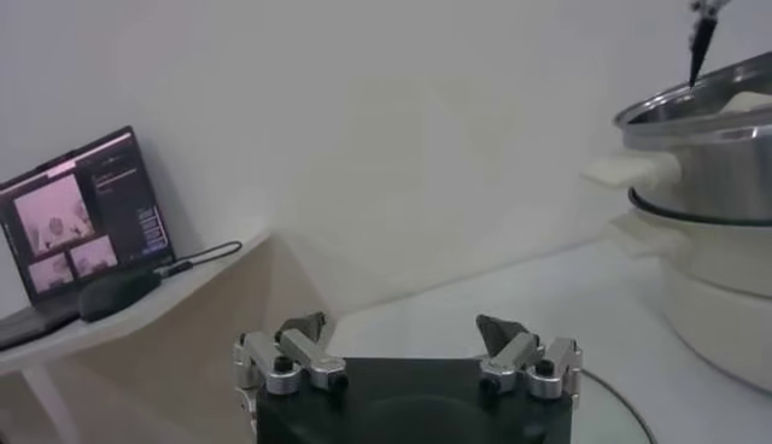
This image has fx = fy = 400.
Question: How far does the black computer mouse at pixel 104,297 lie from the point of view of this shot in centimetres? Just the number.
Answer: 45.8

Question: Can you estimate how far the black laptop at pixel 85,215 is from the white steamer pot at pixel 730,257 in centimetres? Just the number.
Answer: 93.2

